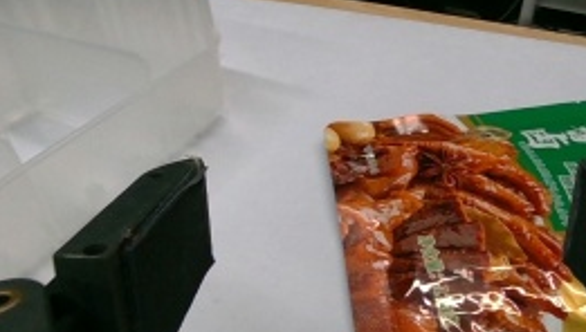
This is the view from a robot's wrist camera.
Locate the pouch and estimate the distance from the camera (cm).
[499, 236], 20.5 centimetres
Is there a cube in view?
no
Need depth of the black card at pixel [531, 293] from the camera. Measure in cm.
This photo doesn't show any black card.
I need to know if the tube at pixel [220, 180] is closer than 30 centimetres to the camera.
I can't tell, because I don't see any tube.
